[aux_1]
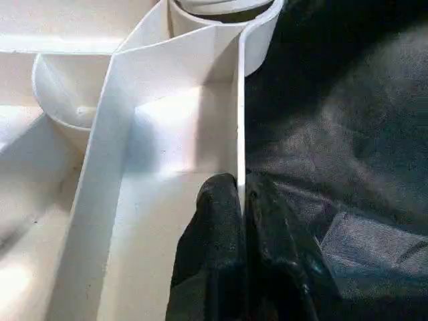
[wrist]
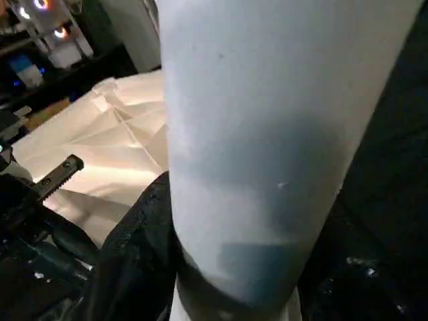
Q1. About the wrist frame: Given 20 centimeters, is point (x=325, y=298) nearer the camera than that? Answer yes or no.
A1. Yes

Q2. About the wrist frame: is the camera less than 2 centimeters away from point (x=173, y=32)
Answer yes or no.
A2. No

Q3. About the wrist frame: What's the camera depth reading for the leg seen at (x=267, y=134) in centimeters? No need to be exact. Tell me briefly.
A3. Roughly 5 centimeters.

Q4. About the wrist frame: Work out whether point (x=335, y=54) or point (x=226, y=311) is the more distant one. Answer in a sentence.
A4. Point (x=226, y=311) lies farther out.

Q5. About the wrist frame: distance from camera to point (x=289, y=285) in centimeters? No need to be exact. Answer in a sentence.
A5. The camera is 7 centimeters from point (x=289, y=285).

